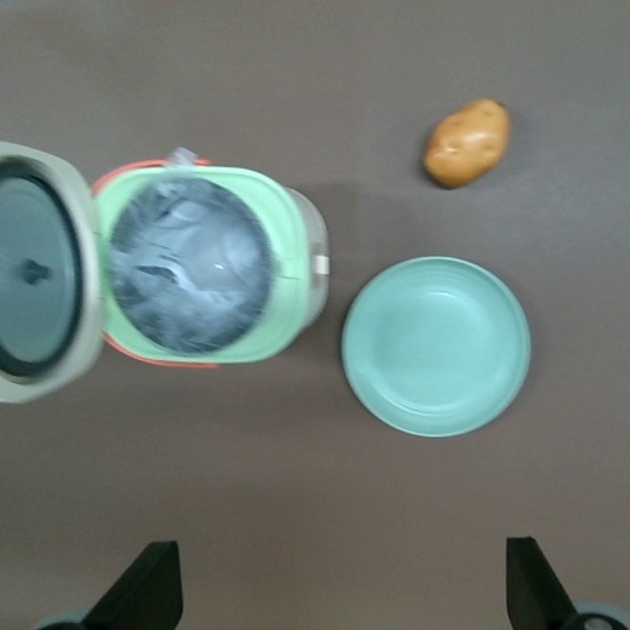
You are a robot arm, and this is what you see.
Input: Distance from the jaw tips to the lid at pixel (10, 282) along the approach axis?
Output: The lid at pixel (10, 282): 229 mm.
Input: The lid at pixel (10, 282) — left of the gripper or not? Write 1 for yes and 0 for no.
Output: 1
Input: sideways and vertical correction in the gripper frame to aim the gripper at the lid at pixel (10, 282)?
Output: Go 248 mm left and 67 mm up.
